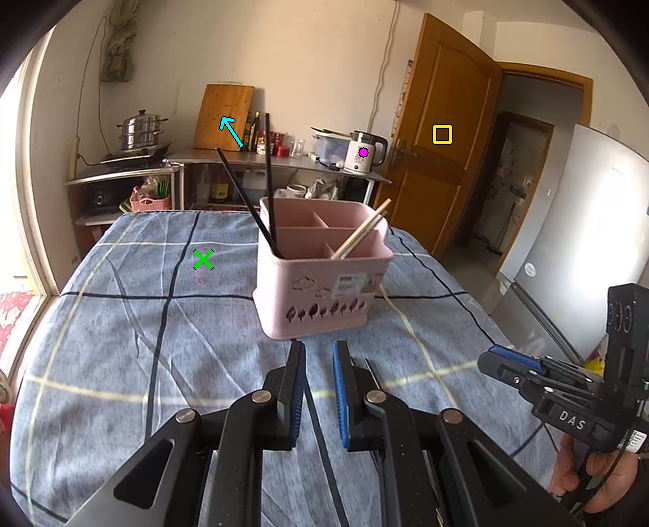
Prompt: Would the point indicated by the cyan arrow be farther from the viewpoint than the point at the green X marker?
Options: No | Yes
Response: Yes

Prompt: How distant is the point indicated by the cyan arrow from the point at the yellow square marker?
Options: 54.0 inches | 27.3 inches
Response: 54.0 inches

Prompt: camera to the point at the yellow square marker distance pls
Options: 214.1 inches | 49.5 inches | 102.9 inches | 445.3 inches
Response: 49.5 inches

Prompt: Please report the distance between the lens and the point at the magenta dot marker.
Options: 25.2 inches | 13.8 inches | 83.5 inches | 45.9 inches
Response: 45.9 inches

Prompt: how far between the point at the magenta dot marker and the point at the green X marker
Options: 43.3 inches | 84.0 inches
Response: 43.3 inches

